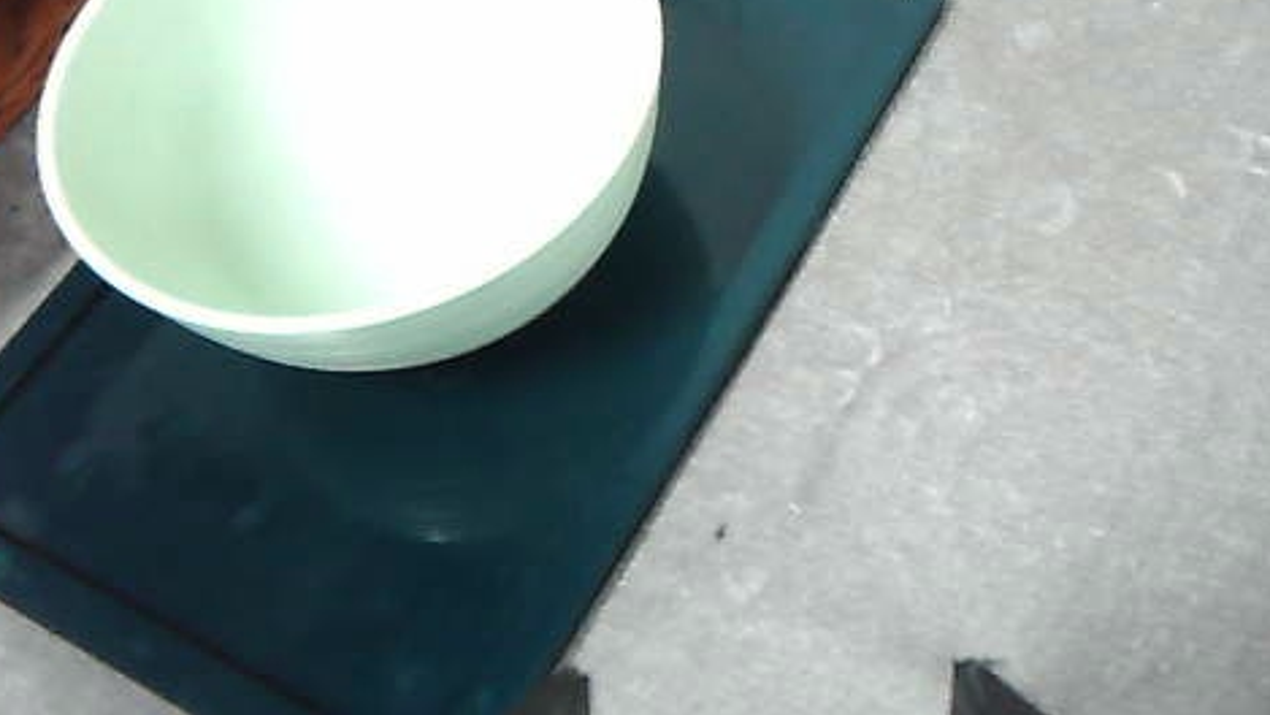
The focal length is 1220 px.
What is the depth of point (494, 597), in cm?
27.0
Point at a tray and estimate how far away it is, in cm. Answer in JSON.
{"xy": [342, 564], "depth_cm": 27.6}
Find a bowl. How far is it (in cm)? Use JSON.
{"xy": [347, 117], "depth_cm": 31.2}
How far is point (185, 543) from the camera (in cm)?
28.2
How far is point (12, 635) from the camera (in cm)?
27.8
